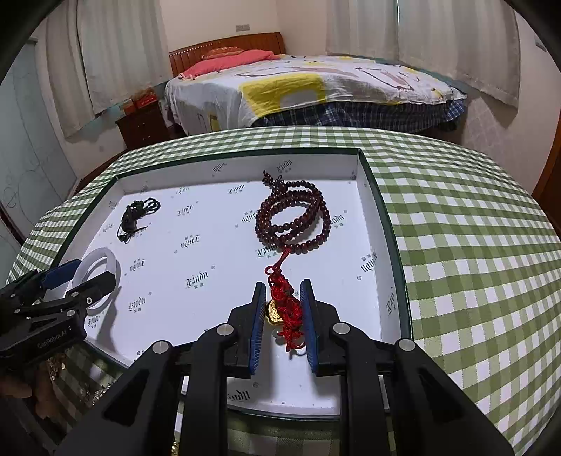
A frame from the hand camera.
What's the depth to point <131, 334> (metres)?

About 0.122 m.

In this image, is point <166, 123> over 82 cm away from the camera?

Yes

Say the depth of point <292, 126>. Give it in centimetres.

Close to 38.1 cm.

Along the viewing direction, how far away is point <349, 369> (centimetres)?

Roughly 5.6 cm from the viewpoint.

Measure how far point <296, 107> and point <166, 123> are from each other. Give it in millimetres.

About 1997 mm, straight-line.

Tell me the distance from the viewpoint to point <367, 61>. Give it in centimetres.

Point <367, 61> sits about 110.7 cm away.

